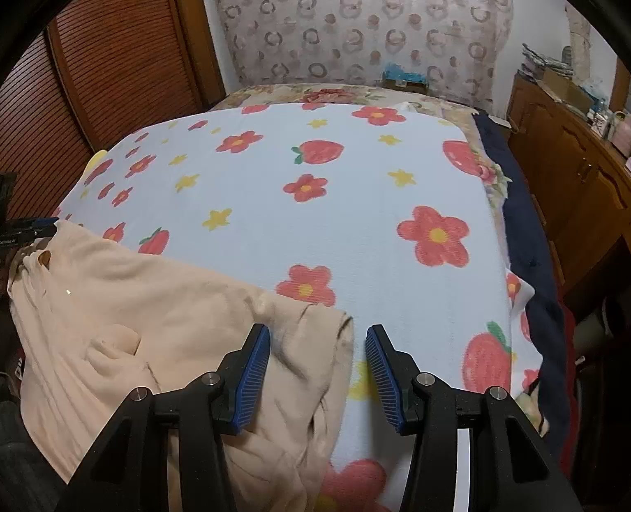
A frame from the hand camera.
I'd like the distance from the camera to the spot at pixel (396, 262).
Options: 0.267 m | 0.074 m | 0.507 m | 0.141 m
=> 0.141 m
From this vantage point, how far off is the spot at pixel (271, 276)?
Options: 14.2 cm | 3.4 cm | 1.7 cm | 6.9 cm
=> 14.2 cm
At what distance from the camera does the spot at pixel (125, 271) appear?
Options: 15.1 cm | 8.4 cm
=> 15.1 cm
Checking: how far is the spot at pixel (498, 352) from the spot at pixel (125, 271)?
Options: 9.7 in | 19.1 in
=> 9.7 in
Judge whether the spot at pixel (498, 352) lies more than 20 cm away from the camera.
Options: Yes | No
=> No
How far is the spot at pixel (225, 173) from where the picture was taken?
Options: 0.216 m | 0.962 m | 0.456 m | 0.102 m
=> 0.216 m
